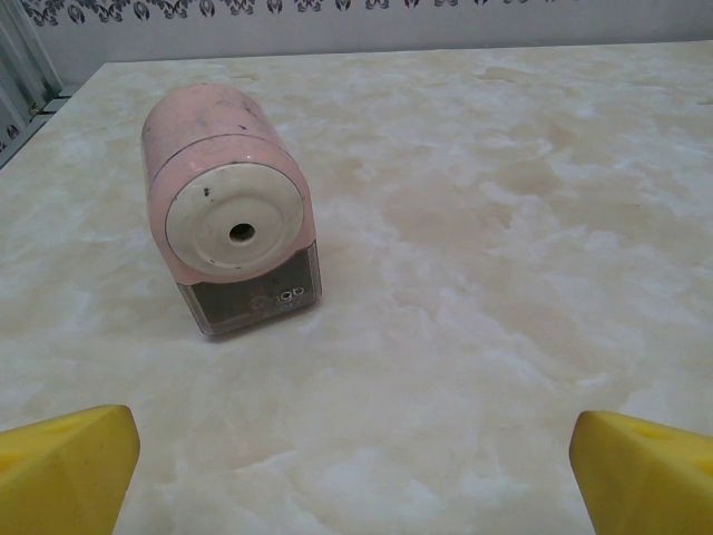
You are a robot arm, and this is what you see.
lens-to-sharpener at (228,212) distance = 143 mm
pixel (628,177) distance from viewpoint = 260 mm
closest to lens, pixel (593,377) or pixel (264,184) = Pixel (264,184)
depth reading for pixel (575,391) = 170 mm
lens-to-pixel (296,268) distance = 181 mm
